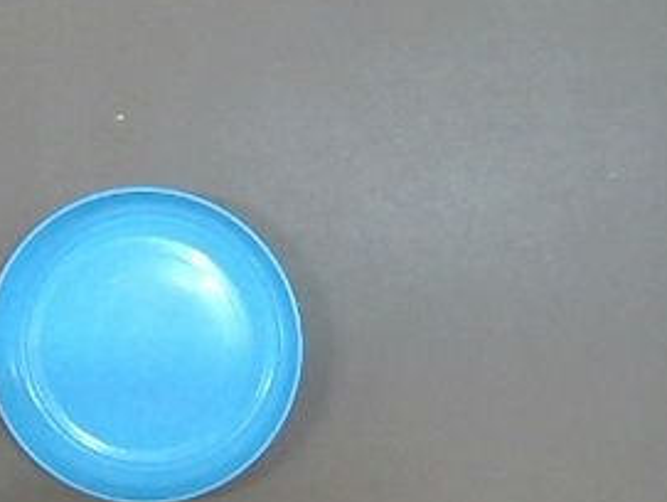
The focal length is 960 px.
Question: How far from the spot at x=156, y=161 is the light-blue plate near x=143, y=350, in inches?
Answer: 4.7

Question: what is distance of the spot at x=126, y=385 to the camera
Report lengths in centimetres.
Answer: 59.2

